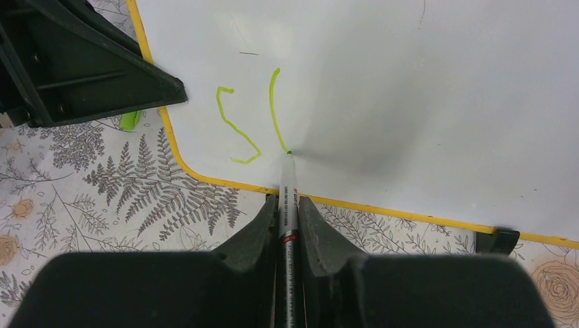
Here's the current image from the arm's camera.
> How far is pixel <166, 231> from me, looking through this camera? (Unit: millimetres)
255 millimetres, roughly.
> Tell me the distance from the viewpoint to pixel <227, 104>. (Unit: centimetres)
19.0 centimetres.
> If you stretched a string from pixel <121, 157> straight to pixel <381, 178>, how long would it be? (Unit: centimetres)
Roughly 23.7 centimetres in a straight line.
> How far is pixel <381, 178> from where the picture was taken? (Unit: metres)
Looks like 0.196 metres.
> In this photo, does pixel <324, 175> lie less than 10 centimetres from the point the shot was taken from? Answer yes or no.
No
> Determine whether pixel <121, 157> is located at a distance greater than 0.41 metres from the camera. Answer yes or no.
No
